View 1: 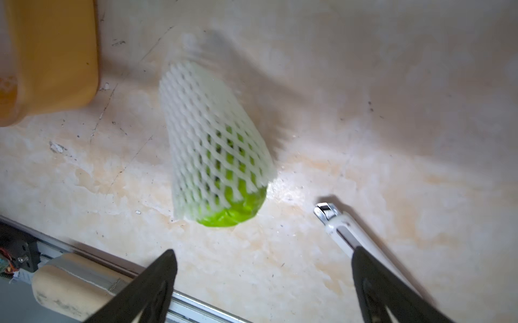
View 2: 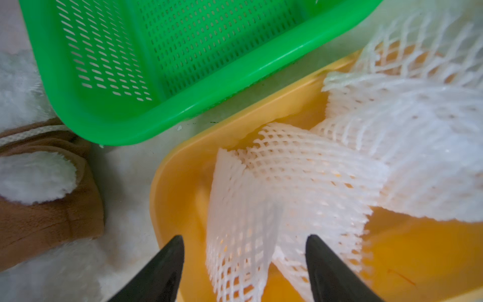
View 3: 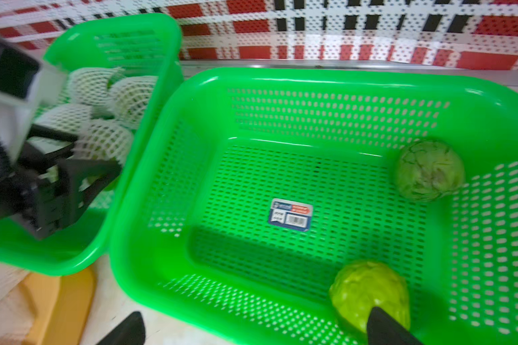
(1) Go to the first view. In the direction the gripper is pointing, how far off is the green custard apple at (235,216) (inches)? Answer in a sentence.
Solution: Depth-wise, along the approach, the green custard apple at (235,216) lies in front of the fingers by 1.2 inches.
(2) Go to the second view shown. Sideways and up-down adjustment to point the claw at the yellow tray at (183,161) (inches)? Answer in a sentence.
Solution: Along its own axes, the gripper should go toward the yellow tray at (183,161) by 2.2 inches left and 0.3 inches up.
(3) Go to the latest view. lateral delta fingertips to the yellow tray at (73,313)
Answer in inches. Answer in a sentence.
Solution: The sideways correction needed to align the end effector with the yellow tray at (73,313) is 9.3 inches left.
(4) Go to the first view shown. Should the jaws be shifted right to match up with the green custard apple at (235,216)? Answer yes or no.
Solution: No
